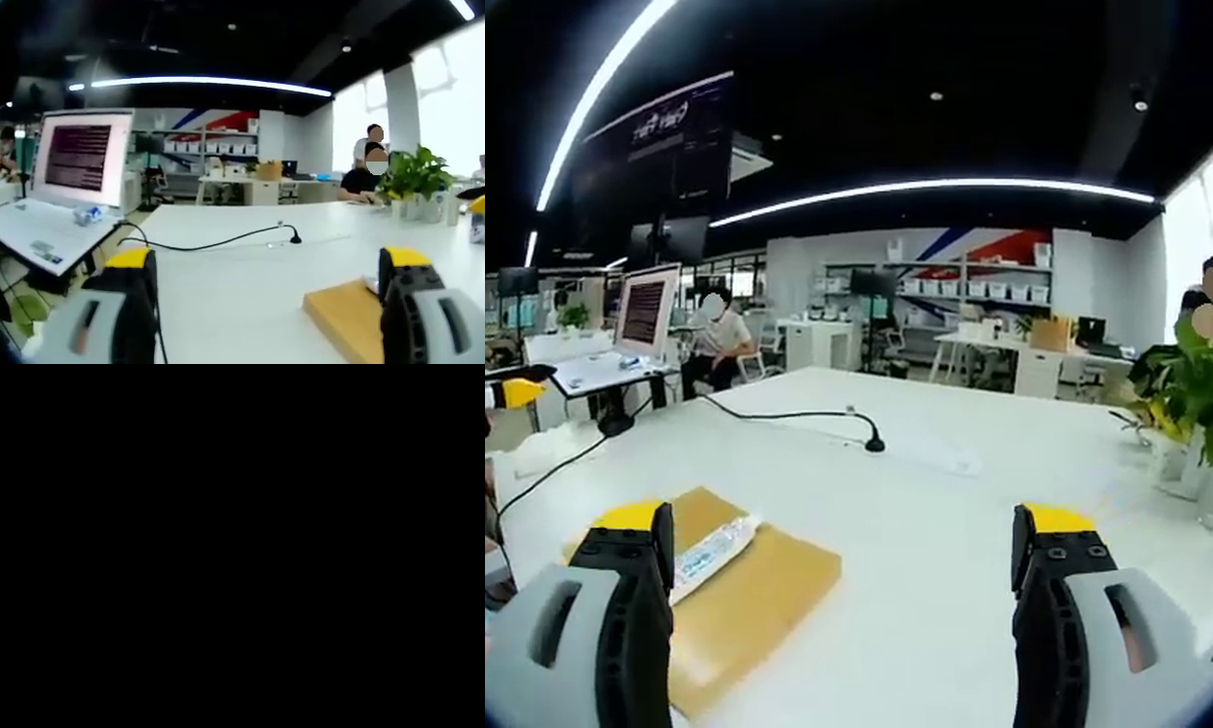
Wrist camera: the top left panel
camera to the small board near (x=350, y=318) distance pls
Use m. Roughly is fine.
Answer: Roughly 0.21 meters
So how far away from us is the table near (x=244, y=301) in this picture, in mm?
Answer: Roughly 323 millimeters
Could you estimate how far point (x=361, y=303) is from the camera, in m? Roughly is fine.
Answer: Roughly 0.24 meters
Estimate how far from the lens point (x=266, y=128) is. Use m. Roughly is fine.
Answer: Roughly 5.26 meters
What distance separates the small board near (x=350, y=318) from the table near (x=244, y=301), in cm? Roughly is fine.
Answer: Roughly 19 centimeters
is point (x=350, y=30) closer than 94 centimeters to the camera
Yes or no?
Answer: No
